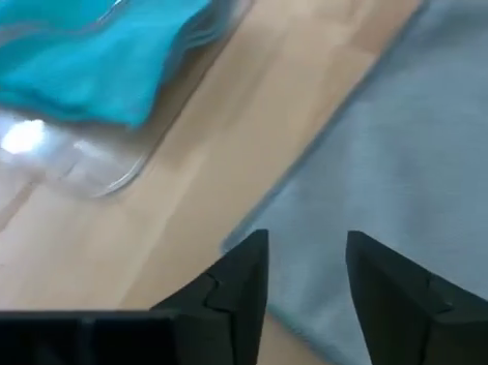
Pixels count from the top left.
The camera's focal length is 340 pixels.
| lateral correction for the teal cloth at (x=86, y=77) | left |
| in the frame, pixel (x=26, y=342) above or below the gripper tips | below |
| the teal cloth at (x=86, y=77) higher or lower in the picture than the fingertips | higher |
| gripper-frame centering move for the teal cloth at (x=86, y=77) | left by 5.3 inches, up by 2.0 inches |
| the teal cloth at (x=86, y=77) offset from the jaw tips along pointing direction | 4.9 inches |
